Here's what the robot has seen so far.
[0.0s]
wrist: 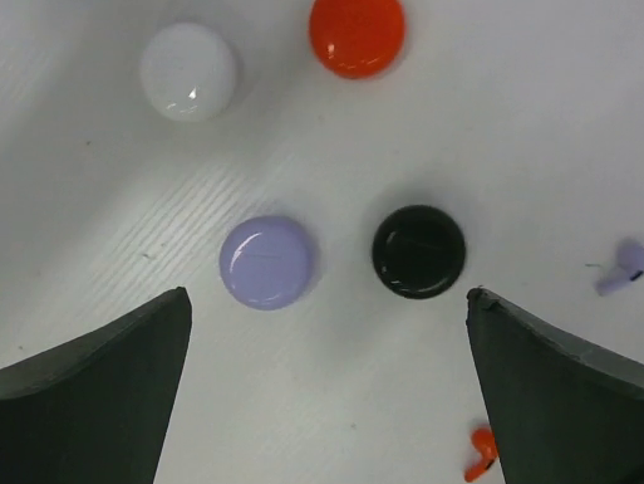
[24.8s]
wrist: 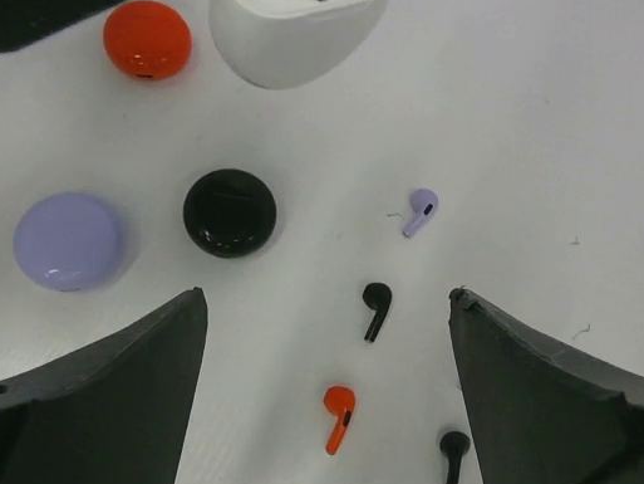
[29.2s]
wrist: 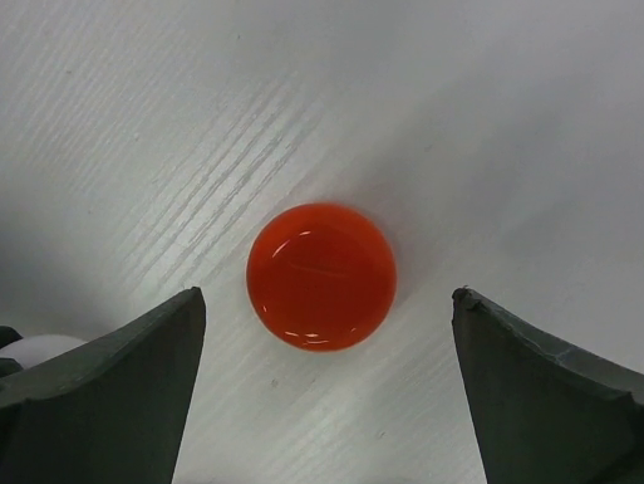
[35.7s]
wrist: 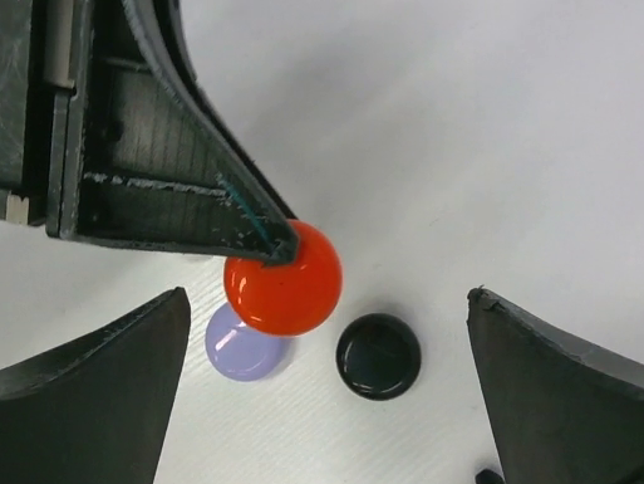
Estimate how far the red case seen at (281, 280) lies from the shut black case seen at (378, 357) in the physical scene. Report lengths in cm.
They're about 10.5cm apart.
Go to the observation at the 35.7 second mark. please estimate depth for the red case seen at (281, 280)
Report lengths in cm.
Estimated at 19.3cm.
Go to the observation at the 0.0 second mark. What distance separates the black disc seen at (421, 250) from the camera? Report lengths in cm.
That's 24.7cm.
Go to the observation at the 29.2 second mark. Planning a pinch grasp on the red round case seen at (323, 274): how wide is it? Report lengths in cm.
Maybe 4.8cm.
